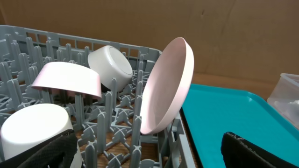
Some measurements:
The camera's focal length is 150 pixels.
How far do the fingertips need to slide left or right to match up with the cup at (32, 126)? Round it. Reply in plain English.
For the fingers to line up with the cup at (32, 126), the hand should shift 12 centimeters left.

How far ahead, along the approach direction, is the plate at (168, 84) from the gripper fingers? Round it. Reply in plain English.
To be level with the plate at (168, 84), the gripper must still advance 19 centimeters.

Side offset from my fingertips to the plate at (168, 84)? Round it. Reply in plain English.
Measured left/right from the fingertips, the plate at (168, 84) sits 4 centimeters right.

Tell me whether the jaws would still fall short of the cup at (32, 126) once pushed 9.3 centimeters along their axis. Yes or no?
No

